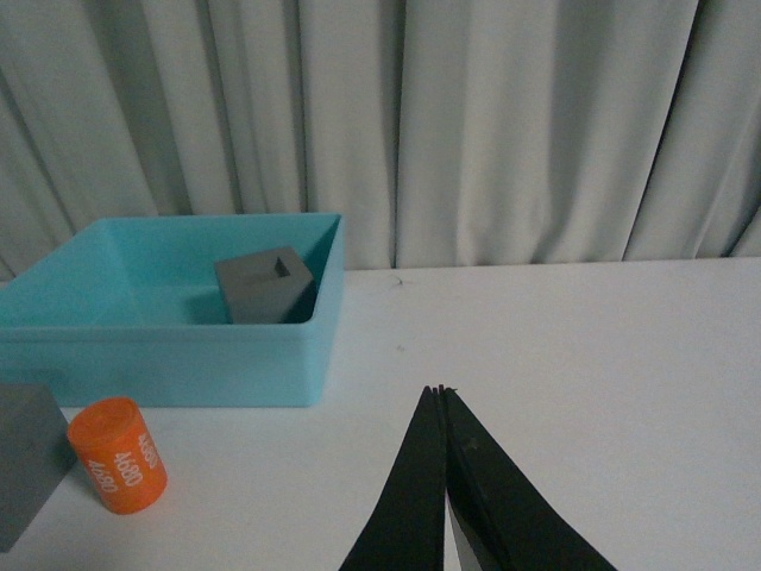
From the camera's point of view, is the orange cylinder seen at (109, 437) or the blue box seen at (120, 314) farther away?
The blue box.
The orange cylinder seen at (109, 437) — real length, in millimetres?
91 millimeters.
